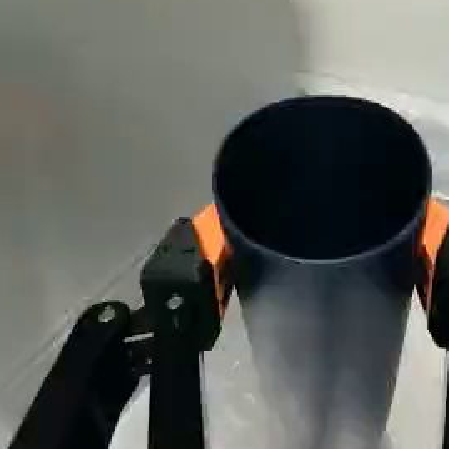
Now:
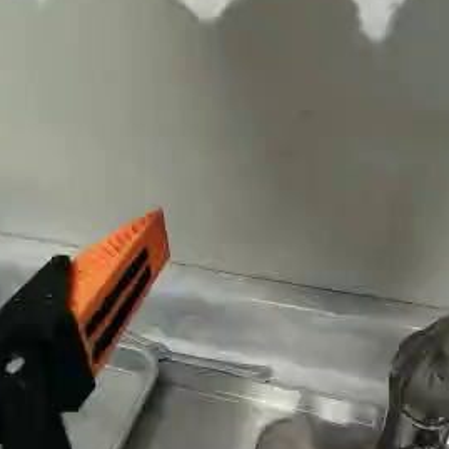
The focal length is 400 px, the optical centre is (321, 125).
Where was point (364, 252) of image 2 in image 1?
out of view
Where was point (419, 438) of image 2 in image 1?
out of view
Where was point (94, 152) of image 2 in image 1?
out of view
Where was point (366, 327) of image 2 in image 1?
out of view
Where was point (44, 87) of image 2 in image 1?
out of view
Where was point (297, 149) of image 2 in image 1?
out of view
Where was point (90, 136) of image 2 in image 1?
out of view
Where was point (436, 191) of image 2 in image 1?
out of view
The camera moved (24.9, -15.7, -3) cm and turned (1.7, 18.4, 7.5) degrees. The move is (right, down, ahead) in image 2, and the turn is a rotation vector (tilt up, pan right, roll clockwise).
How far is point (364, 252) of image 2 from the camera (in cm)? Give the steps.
In image 1: out of view, so can't triangulate
Estimated depth ≈ 36.1 cm
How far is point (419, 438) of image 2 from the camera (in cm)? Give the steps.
In image 1: out of view, so can't triangulate
Estimated depth ≈ 25.8 cm
